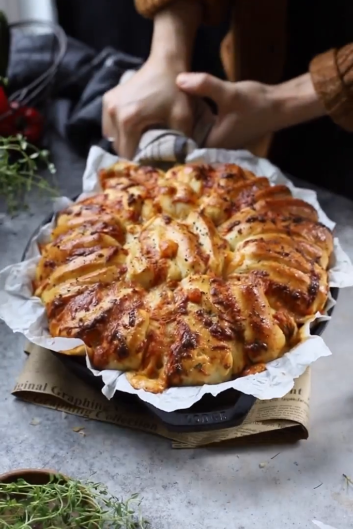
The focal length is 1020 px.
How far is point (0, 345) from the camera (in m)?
1.006
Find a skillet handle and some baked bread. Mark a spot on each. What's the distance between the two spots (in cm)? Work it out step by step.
Skillet handle: at (206, 417), depth ~ 86.5 cm
Baked bread: at (185, 273), depth ~ 94.6 cm
Offset across the image ~ 12.3 cm
Depth offset = 94.6 - 86.5 = 8.1 cm
Distance = sqrt(offset across the image**2 + depth offset**2) = sqrt(12.3**2 + 8.1**2) = 14.7 cm
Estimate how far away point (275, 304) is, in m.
0.935
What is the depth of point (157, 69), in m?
1.155
